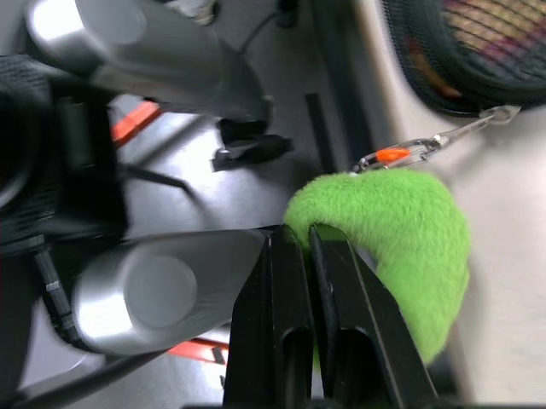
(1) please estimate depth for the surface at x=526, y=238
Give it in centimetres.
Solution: 14 cm
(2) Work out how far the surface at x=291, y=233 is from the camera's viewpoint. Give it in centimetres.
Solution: 9 cm
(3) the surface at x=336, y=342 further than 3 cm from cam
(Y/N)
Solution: Y
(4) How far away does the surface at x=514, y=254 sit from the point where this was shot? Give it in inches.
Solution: 6 in
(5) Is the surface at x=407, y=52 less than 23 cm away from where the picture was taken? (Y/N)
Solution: Y
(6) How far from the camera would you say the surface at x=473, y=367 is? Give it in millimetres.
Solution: 140 mm
